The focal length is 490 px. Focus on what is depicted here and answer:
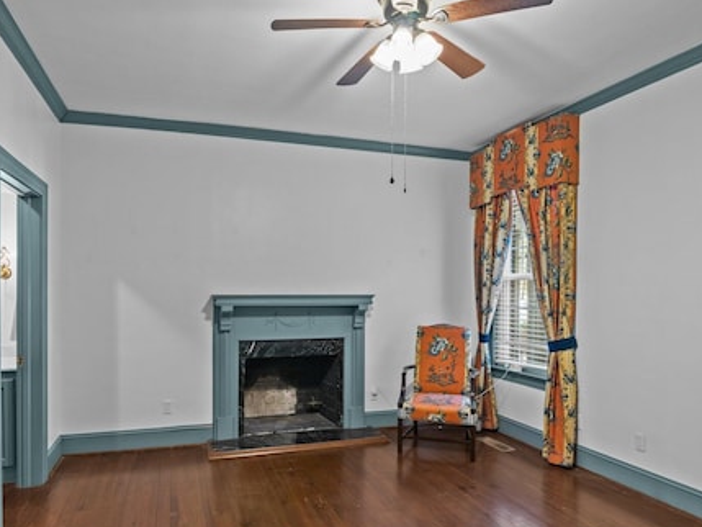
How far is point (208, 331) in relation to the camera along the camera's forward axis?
4193mm

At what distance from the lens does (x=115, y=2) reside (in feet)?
8.15

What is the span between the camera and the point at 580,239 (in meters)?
3.89

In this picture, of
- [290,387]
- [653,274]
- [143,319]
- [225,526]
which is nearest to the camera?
[225,526]

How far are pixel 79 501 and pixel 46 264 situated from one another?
64.2 inches

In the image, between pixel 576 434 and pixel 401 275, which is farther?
pixel 401 275

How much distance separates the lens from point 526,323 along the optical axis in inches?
176

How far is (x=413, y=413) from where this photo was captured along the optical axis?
155 inches

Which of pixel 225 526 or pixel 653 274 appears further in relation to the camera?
pixel 653 274

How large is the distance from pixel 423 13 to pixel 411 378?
3390mm

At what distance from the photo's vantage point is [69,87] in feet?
11.3

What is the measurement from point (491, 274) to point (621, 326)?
1.32 metres

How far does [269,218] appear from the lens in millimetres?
4462

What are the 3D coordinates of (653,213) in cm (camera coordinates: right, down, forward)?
(199, -32, 336)

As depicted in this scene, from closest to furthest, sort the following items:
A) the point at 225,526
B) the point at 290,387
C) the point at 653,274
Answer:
1. the point at 225,526
2. the point at 653,274
3. the point at 290,387

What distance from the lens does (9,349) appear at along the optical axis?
3606mm

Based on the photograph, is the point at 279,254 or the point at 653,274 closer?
the point at 653,274

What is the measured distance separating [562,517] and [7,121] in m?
3.90

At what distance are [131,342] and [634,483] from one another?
390 centimetres

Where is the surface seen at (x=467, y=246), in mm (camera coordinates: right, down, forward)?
(1177, -163, 5095)

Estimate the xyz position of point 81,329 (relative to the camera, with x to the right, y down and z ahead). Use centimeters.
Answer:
(-220, 54, 385)

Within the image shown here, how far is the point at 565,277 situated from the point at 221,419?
3.06 meters

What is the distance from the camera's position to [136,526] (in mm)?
2663
